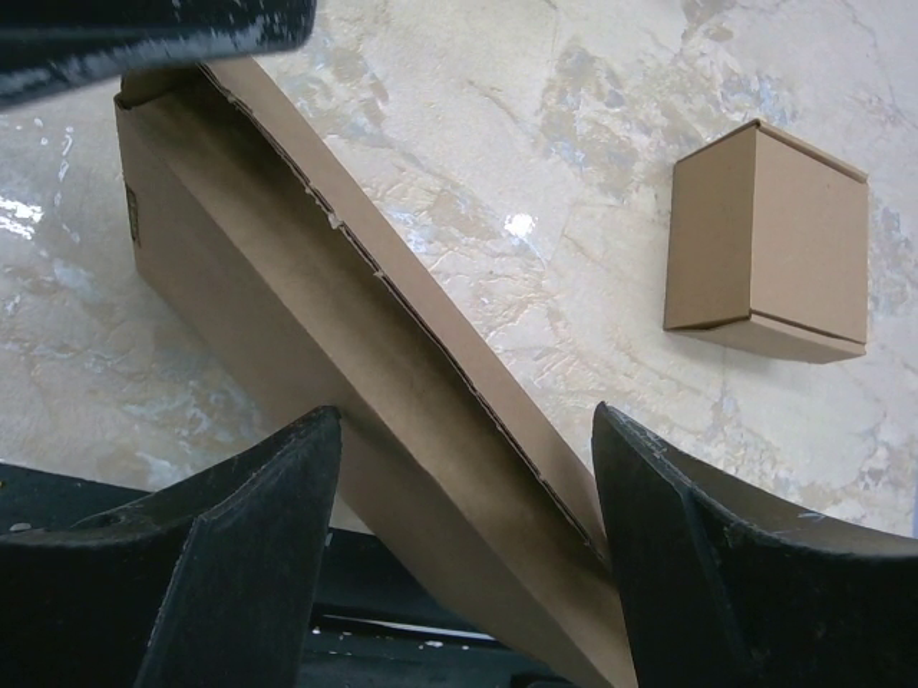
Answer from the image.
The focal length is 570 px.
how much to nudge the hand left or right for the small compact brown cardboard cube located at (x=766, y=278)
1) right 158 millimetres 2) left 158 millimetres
1
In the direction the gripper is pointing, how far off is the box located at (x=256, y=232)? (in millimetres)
15 millimetres
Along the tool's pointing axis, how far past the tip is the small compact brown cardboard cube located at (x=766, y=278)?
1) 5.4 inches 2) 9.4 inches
1
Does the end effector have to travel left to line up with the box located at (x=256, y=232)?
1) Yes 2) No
1
